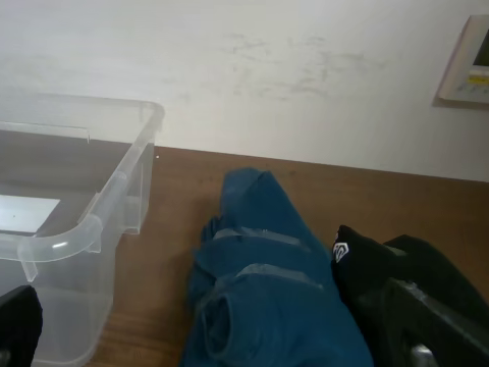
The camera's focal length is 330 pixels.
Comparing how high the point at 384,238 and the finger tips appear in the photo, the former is higher.
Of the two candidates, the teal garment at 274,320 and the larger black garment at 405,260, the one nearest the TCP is the teal garment.
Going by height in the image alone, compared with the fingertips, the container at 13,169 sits higher.
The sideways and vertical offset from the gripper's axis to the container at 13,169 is 25.8 cm to the left and 10.2 cm down.
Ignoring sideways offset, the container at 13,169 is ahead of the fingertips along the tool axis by 34.8 cm.
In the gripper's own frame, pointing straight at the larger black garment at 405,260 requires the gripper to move down.
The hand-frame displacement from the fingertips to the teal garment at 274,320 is 4.6 cm to the right, 8.8 cm down and 7.6 cm forward.
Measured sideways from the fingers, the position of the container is 25.8 cm to the left.
